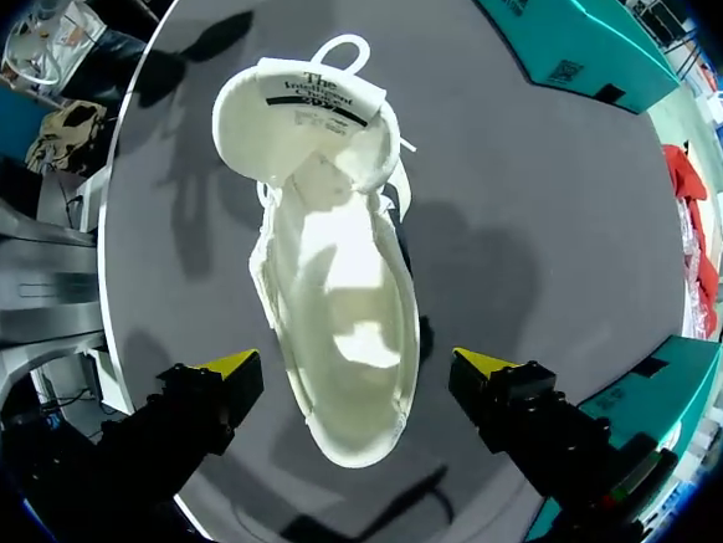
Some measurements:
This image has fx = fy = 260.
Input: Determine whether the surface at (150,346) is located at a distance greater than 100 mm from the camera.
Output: Yep.
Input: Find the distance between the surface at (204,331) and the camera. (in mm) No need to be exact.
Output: 235 mm.
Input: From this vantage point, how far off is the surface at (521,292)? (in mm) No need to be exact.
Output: 216 mm.
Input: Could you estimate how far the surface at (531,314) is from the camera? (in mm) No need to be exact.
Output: 215 mm.
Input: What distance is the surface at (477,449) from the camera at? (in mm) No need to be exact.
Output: 218 mm.
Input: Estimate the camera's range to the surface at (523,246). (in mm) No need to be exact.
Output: 216 mm.
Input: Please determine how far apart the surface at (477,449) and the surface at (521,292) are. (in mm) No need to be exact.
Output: 174 mm.
